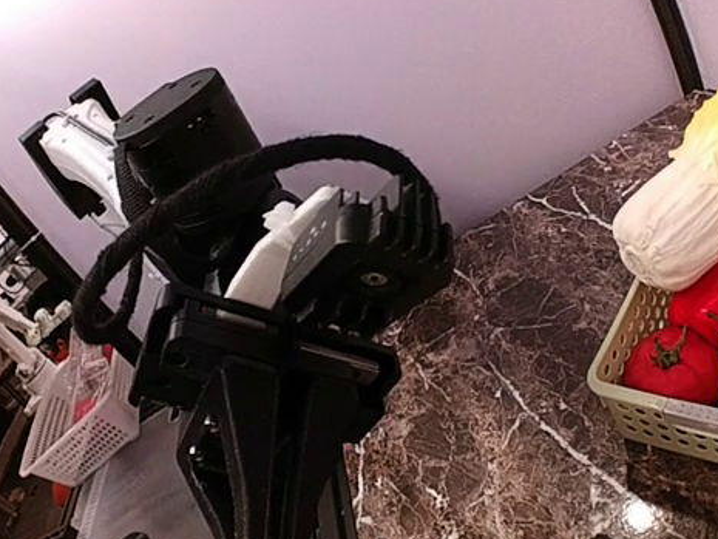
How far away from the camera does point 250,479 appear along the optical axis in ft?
0.50

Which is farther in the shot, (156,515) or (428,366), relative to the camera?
(156,515)

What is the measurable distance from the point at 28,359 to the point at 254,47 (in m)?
1.05

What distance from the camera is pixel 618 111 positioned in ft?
2.47

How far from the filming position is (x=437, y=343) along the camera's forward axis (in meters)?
0.59

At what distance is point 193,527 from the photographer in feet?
1.85

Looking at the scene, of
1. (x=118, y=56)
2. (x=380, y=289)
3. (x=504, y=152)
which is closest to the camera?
(x=380, y=289)

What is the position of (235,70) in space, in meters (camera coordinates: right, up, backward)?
(-0.161, 0.261, -0.649)

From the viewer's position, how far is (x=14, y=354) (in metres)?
1.17

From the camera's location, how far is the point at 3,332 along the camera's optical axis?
1.14 meters

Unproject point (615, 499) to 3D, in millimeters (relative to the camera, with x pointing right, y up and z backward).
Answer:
(190, -167, -333)

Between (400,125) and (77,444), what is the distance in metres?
0.71

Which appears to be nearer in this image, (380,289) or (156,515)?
(380,289)

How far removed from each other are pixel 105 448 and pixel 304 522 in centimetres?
79.0

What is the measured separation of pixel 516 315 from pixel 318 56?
0.41 metres

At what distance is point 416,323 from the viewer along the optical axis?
64.8 cm

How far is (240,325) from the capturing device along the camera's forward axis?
0.596 ft

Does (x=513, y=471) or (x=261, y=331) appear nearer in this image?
(x=261, y=331)

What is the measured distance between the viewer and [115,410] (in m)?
0.78

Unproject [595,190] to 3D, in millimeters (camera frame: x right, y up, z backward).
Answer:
(311, 107, -648)

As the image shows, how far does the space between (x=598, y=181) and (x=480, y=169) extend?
0.573 ft

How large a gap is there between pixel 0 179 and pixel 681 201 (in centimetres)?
81.8

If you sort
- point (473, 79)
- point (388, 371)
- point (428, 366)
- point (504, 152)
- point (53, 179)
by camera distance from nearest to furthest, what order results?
point (388, 371)
point (53, 179)
point (428, 366)
point (473, 79)
point (504, 152)
